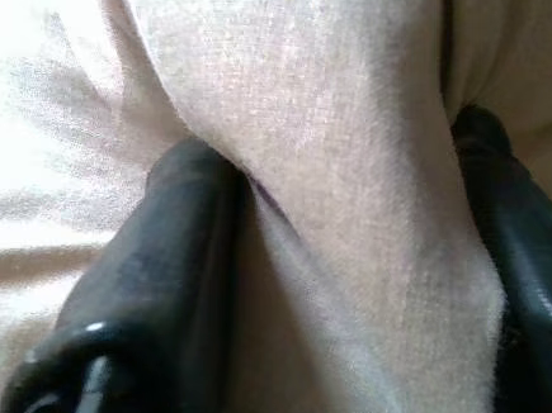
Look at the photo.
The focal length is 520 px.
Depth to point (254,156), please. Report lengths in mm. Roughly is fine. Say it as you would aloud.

Sixty-four millimetres.

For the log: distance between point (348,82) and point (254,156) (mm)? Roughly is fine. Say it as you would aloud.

Sixteen millimetres.

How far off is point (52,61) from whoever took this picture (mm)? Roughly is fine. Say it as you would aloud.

Ninety-five millimetres.

